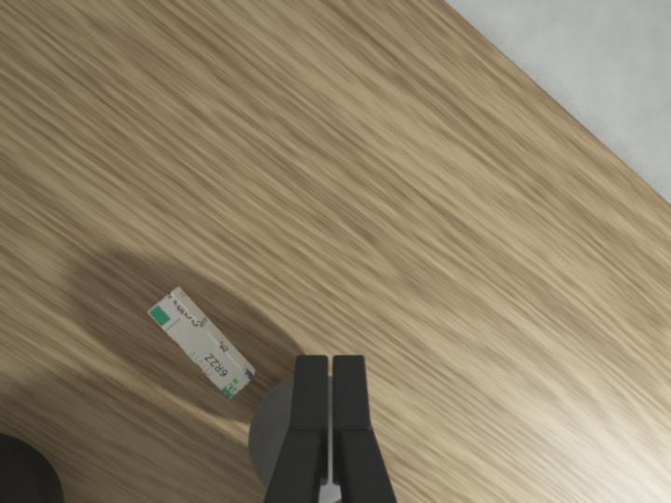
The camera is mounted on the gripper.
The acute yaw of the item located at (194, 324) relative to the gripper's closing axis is 51°.
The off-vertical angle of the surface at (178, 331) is 90°.
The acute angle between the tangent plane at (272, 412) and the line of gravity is 26°.
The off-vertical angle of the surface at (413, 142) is 90°.
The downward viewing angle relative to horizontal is 81°.
